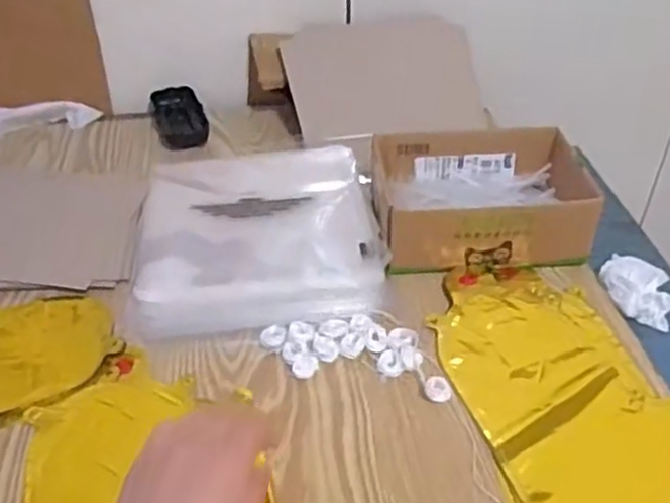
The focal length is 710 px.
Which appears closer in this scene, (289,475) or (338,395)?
(289,475)

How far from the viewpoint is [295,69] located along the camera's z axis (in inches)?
31.31

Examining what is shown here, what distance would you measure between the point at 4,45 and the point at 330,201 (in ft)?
1.39

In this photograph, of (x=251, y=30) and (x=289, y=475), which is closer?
(x=289, y=475)

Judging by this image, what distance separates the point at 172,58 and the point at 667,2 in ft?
1.99

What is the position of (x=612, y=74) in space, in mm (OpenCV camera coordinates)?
(359, -229, 931)

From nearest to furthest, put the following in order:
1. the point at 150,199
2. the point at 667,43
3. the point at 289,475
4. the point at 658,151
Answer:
the point at 289,475 < the point at 150,199 < the point at 667,43 < the point at 658,151

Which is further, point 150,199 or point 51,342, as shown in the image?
point 150,199

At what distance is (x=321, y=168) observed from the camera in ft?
2.39

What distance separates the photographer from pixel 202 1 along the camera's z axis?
0.81m

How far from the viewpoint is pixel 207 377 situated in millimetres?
548

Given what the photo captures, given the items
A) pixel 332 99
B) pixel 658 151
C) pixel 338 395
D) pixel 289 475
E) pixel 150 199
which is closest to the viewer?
pixel 289 475

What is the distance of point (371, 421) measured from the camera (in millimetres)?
520

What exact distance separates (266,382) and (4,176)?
0.41 metres

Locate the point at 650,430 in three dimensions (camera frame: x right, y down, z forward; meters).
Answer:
(0.224, 0.128, 0.515)

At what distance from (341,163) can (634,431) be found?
37.1 centimetres

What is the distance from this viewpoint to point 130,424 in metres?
0.51

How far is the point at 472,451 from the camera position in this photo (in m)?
0.50

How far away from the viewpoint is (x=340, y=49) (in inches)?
31.83

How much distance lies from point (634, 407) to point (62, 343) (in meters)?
0.44

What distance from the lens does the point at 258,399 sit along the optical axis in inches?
20.91

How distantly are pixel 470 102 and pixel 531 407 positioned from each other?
1.331 feet

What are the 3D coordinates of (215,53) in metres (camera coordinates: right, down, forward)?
(-0.142, -0.235, 0.843)
